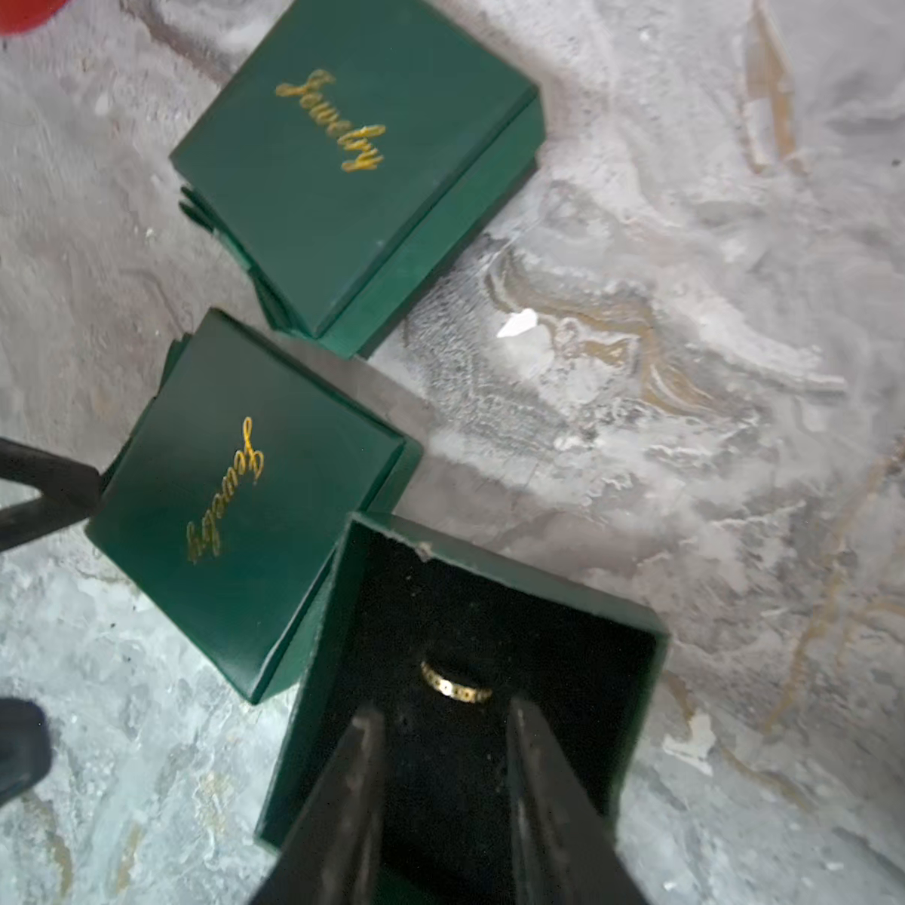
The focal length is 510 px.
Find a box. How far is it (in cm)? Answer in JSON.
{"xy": [363, 145], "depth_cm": 14.0}
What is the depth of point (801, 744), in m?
0.13
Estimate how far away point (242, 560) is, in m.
0.15
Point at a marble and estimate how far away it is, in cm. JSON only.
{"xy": [835, 419], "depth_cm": 13.3}
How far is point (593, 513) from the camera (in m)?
0.15
